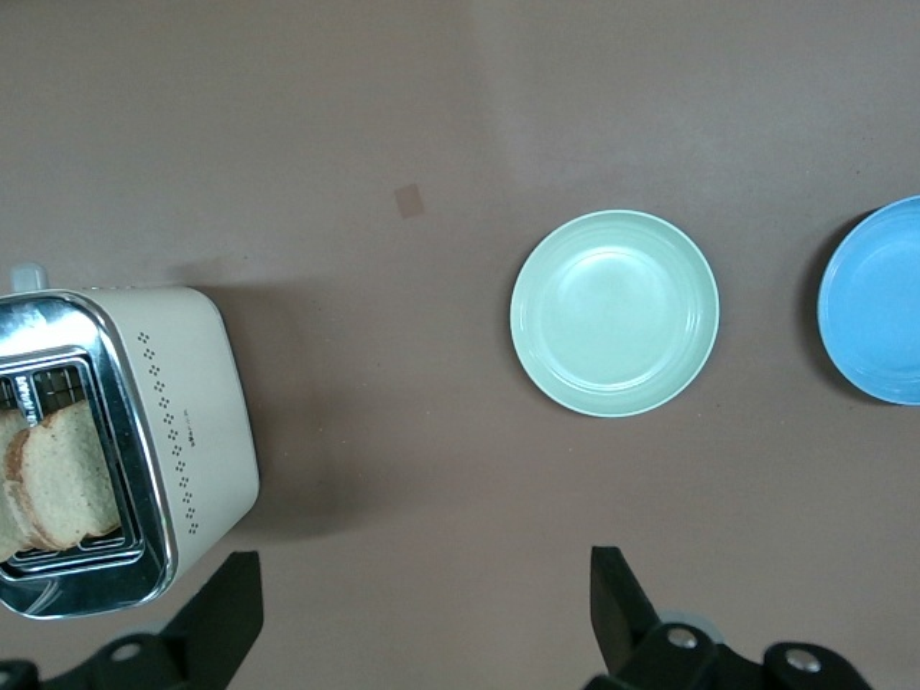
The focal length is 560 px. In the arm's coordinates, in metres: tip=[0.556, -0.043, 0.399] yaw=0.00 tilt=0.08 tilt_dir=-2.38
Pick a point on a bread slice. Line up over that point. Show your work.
Bread slice: pixel (59, 482)
Spot straight below the gripper: (478, 354)
Error right in the picture ≈ -0.290 m
Error up in the picture ≈ -0.056 m
Picture right, in the arm's axes = (cos(yaw), sin(yaw)) = (cos(0.00), sin(0.00)) = (1.000, 0.000)
Picture up, in the arm's axes = (-sin(yaw), cos(yaw)) = (0.000, 1.000)
Move = error right × picture right + error up × picture up = -0.290 × (1.000, 0.000) + (-0.056) × (0.000, 1.000) = (-0.290, -0.056) m
New position = tip + move = (0.556, -0.043) + (-0.290, -0.056) = (0.266, -0.099) m
Distance to move = √((-0.290)² + (-0.056)²) = 0.295 m
Already lined up (within 0.02 m)? 0.295 ≥ 0.02, so no
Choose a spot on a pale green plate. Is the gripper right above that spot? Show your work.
Pale green plate: pixel (614, 301)
Spot straight below the gripper: (478, 354)
Error right in the picture ≈ 0.135 m
Error up in the picture ≈ 0.052 m
Picture right, in the arm's axes = (cos(yaw), sin(yaw)) = (cos(0.00), sin(0.00)) = (1.000, 0.000)
Picture up, in the arm's axes = (-sin(yaw), cos(yaw)) = (0.000, 1.000)
Move = error right × picture right + error up × picture up = 0.135 × (1.000, 0.000) + 0.052 × (0.000, 1.000) = (0.135, 0.052) m
New position = tip + move = (0.556, -0.043) + (0.135, 0.052) = (0.691, 0.009) m
Distance to move = √(0.135² + 0.052²) = 0.145 m
Lined up (within 0.02 m)? 0.145 ≥ 0.02, so no
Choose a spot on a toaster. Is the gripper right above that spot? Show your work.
Toaster: pixel (141, 352)
Spot straight below the gripper: (478, 354)
Error right in the picture ≈ -0.251 m
Error up in the picture ≈ 0.029 m
Picture right, in the arm's axes = (cos(yaw), sin(yaw)) = (cos(0.00), sin(0.00)) = (1.000, 0.000)
Picture up, in the arm's axes = (-sin(yaw), cos(yaw)) = (0.000, 1.000)
Move = error right × picture right + error up × picture up = -0.251 × (1.000, 0.000) + 0.029 × (0.000, 1.000) = (-0.251, 0.029) m
New position = tip + move = (0.556, -0.043) + (-0.251, 0.029) = (0.305, -0.014) m
Distance to move = √((-0.251)² + 0.029²) = 0.253 m
Lined up (within 0.02 m)? 0.253 ≥ 0.02, so no
